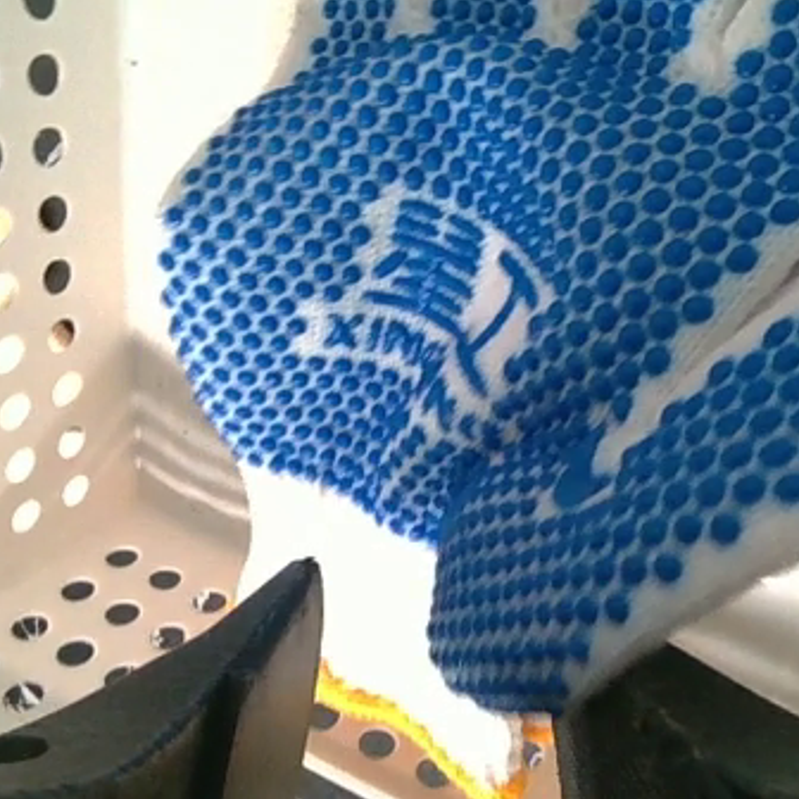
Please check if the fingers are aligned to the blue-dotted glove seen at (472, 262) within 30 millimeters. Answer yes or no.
no
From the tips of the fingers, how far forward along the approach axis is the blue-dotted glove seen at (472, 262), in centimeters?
approx. 3 centimeters
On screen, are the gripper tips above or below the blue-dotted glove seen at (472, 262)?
below
